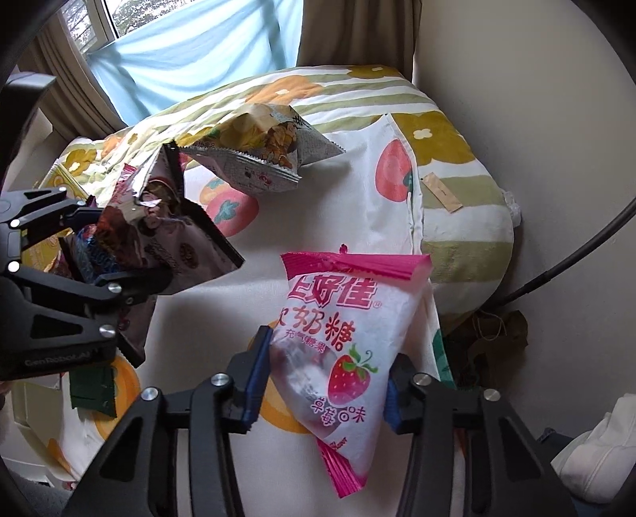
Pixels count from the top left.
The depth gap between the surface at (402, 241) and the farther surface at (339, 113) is 0.403 m.
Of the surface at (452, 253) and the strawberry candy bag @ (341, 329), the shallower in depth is the strawberry candy bag @ (341, 329).
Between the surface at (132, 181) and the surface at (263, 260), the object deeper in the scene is the surface at (263, 260).
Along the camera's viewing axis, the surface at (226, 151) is 0.145 m out.
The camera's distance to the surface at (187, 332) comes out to 0.164 m.
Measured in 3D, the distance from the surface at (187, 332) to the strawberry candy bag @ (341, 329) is 0.130 m.
